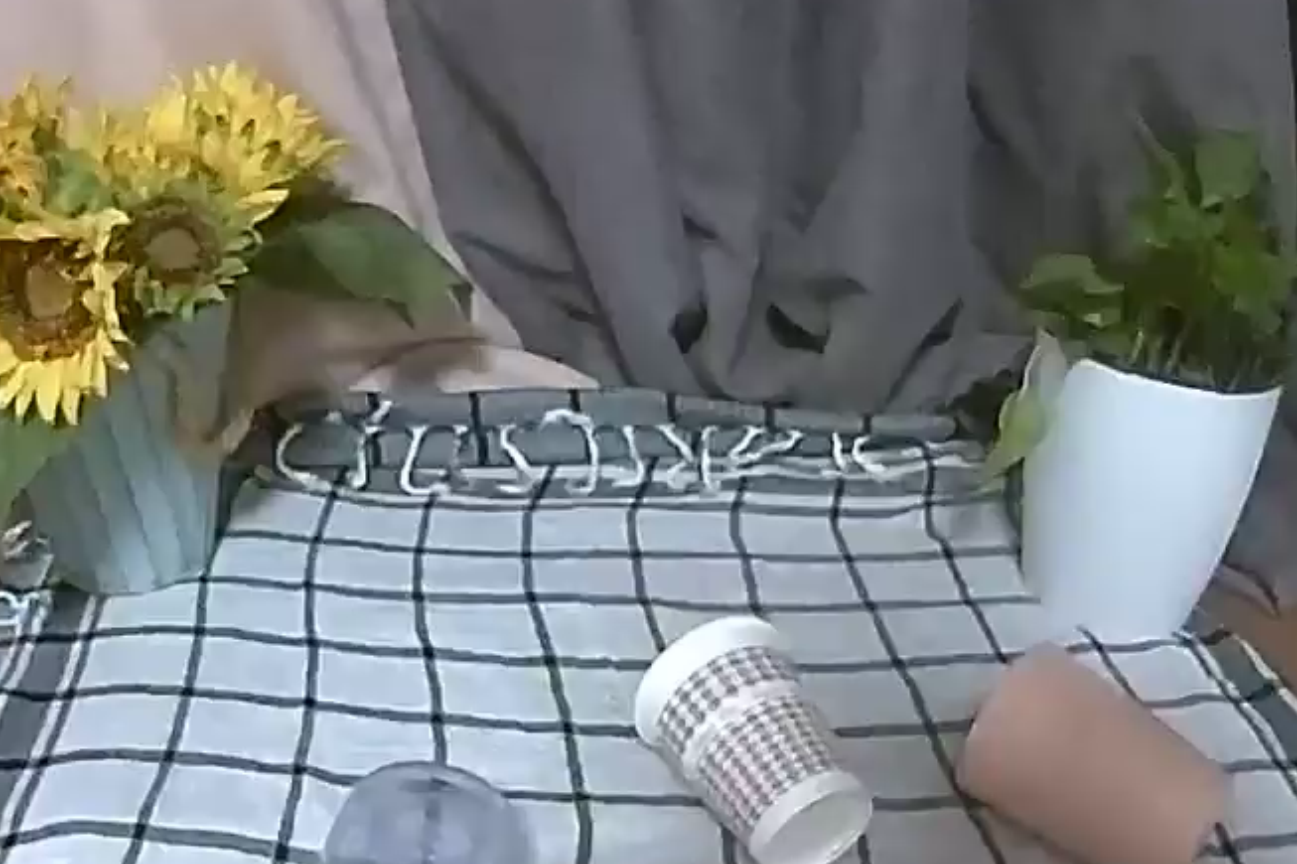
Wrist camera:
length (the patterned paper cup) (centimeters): 10.9
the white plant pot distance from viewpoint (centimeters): 54.7
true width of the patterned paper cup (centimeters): 5.6
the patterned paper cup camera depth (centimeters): 46.7
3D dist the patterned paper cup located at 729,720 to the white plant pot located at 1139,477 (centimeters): 26.7
